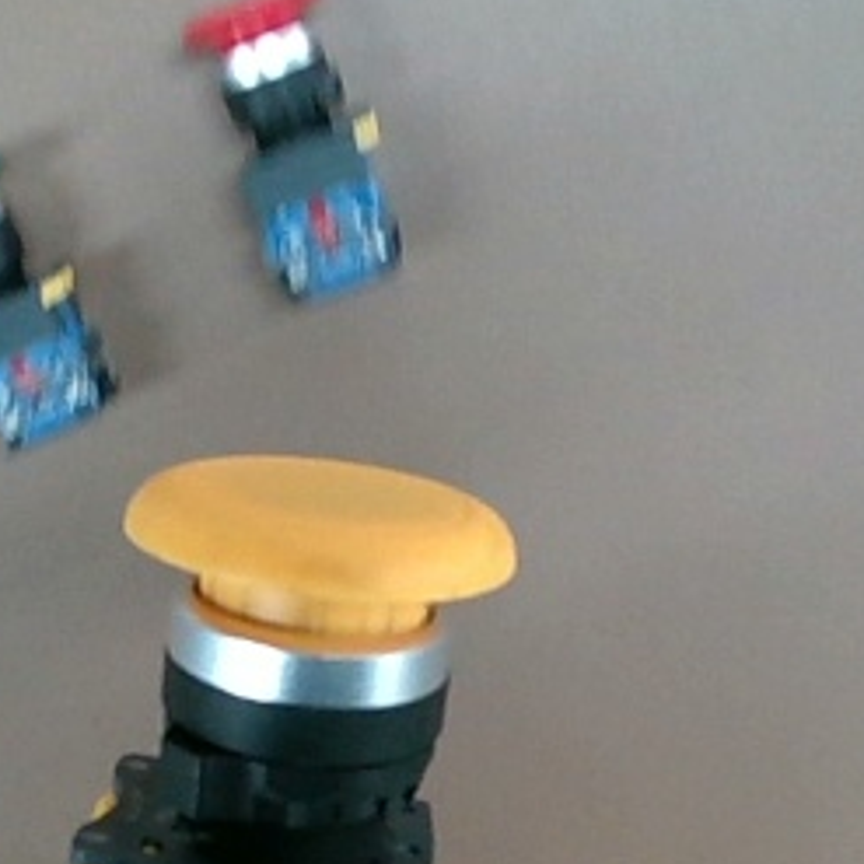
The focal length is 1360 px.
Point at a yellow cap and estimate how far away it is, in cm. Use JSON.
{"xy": [309, 540], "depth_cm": 13.3}
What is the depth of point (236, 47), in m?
0.348
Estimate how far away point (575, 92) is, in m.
0.372
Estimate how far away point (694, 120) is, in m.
0.373
